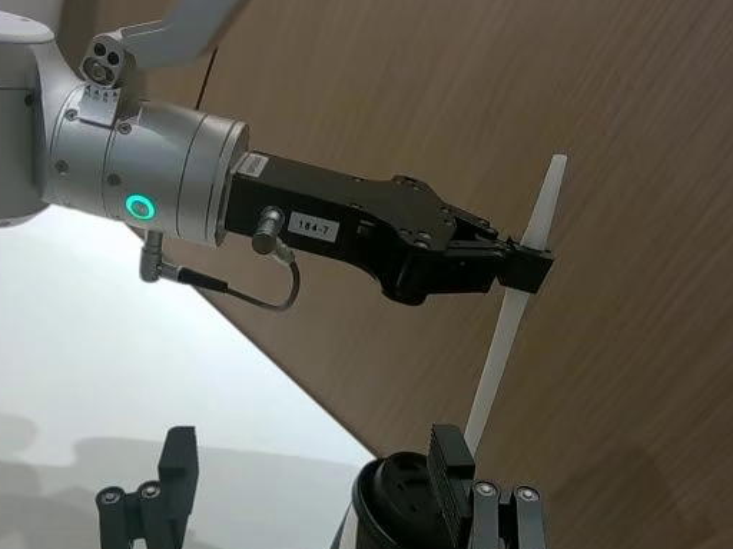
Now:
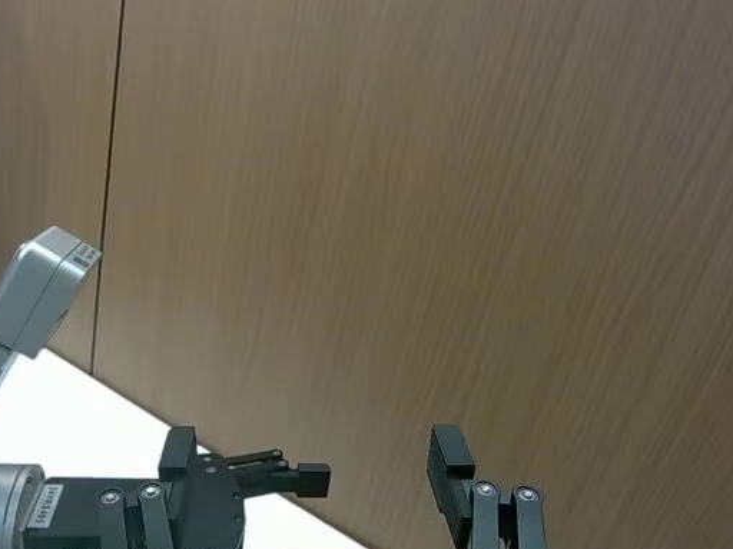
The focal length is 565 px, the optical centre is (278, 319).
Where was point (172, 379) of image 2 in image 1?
[229, 264]
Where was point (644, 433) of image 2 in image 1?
[686, 397]
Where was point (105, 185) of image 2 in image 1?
[209, 61]
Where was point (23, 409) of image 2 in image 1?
[86, 259]
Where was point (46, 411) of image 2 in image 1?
[106, 266]
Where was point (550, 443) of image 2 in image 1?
[586, 390]
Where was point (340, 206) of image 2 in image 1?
[437, 117]
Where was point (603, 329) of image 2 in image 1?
[674, 285]
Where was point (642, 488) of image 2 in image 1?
[667, 450]
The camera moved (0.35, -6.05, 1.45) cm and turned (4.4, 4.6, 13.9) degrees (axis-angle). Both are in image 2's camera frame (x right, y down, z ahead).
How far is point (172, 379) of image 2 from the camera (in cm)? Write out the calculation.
Same point in image 1: (229, 264)
Lens distortion: small
Corrected for the turn = (229, 264) rotated by (-4.4, -4.6, -13.9) degrees = (177, 326)
Parallax in y = 326 − 379 = -53 px
Pixels from centre = 326 − 319 = 7 px
Depth = (focal length × move down − pixels from centre × move ahead) ÷ parallax = (565 × (-6.05) − 7 × 1.45) ÷ (-53) = (-3418.25 − 10.15) ÷ (-53) = -3428.4 ÷ (-53) = 64.7 cm
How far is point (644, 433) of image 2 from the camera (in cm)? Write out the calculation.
Same point in image 1: (686, 397)
Lens distortion: small
Corrected for the turn = (686, 397) rotated by (-4.4, -4.6, -13.9) degrees = (635, 345)
Parallax in y = 345 − 433 = -88 px
Pixels from centre = 345 − 319 = 26 px
Depth = (focal length × move down − pixels from centre × move ahead) ÷ parallax = (565 × (-6.05) − 26 × 1.45) ÷ (-88) = (-3418.25 − 37.7) ÷ (-88) = -3455.95 ÷ (-88) = 39.3 cm
